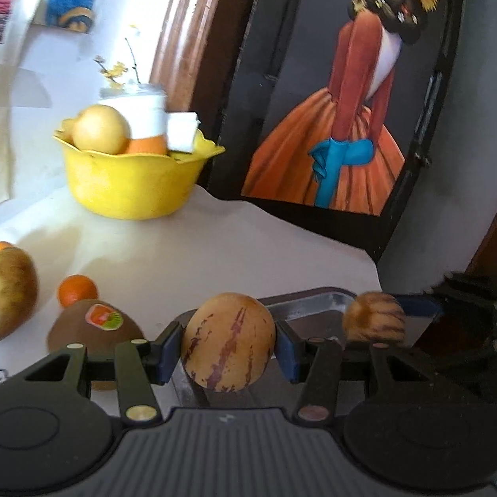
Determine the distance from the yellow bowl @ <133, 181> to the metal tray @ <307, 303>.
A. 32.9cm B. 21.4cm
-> B. 21.4cm
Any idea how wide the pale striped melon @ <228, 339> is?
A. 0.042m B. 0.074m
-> A. 0.042m
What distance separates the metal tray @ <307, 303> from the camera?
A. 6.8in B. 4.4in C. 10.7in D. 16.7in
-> C. 10.7in
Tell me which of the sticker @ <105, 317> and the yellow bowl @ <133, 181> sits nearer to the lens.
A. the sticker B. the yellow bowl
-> A. the sticker
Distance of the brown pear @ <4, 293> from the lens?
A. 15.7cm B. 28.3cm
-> A. 15.7cm
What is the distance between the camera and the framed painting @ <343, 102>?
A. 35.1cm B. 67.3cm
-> B. 67.3cm
